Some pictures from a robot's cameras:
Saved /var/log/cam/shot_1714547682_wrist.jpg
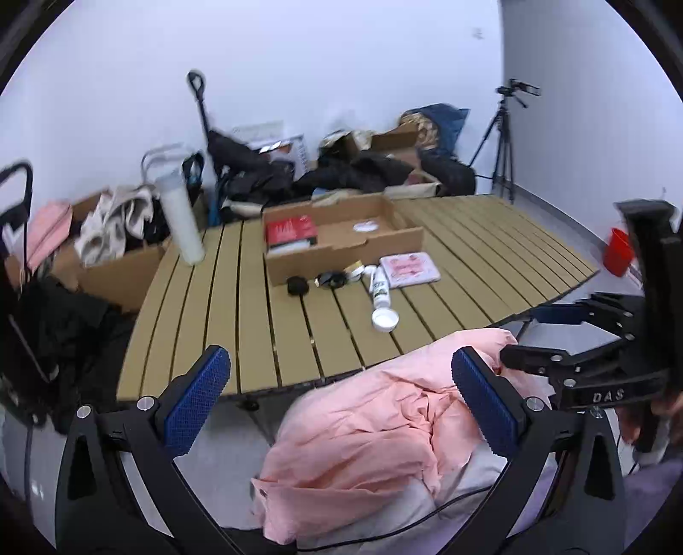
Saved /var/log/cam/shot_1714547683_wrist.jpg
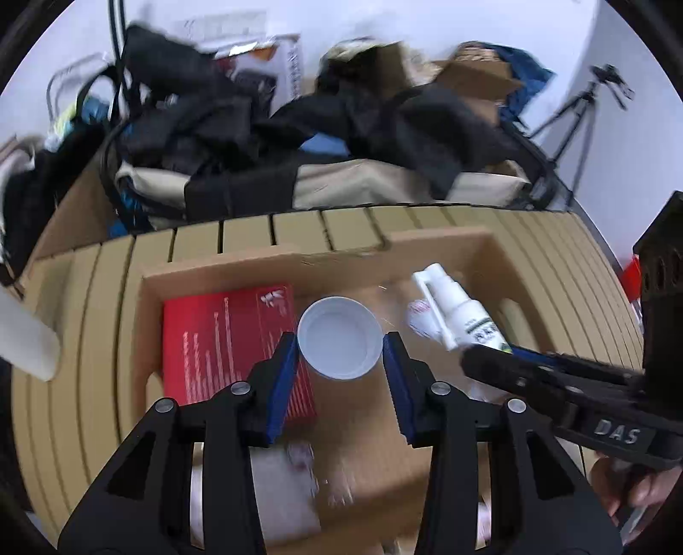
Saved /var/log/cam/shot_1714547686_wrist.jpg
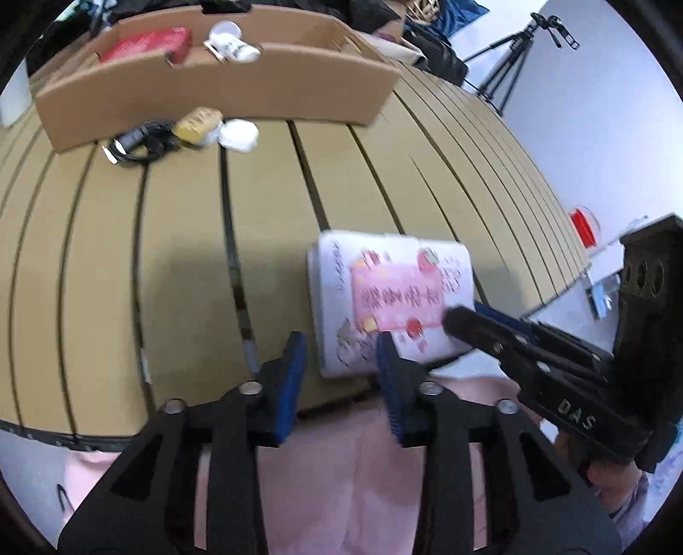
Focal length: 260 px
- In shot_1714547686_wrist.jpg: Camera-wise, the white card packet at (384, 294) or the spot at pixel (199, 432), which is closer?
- The spot at pixel (199, 432).
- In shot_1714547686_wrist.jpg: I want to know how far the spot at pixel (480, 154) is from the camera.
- 31.9 centimeters or so.
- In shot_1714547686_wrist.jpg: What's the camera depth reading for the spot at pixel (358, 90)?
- The spot at pixel (358, 90) sits about 18.6 centimeters away.
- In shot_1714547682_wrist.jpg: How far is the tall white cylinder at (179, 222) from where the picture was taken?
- Roughly 49.0 centimeters.
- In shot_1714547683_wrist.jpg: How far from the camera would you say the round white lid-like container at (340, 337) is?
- It's about 11.5 centimeters away.
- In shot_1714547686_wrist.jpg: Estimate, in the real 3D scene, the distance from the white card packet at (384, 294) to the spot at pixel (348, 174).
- 10.5 centimeters
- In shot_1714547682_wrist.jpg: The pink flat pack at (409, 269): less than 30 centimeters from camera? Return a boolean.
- False
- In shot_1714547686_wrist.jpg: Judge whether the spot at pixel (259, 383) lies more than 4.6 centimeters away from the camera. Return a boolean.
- True
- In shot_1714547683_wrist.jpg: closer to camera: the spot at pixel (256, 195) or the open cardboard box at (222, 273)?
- That would be the open cardboard box at (222, 273).
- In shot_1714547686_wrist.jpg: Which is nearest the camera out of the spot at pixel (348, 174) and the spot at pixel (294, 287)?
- It's the spot at pixel (294, 287).
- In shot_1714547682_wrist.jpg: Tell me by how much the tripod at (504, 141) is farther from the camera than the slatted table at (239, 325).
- The tripod at (504, 141) sits 67.6 centimeters further back.
